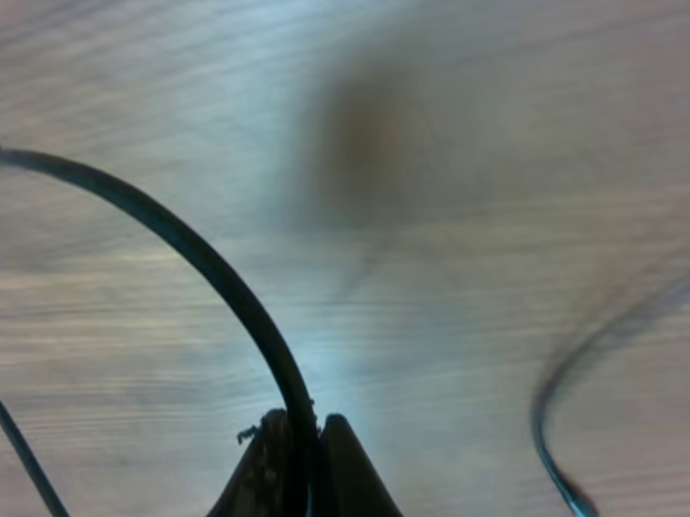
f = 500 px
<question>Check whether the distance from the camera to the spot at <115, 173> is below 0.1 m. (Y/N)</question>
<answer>N.</answer>
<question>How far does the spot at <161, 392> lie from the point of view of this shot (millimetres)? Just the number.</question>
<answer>262</answer>
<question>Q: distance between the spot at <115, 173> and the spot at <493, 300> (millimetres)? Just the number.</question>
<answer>183</answer>
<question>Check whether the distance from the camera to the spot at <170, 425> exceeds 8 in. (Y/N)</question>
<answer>Y.</answer>
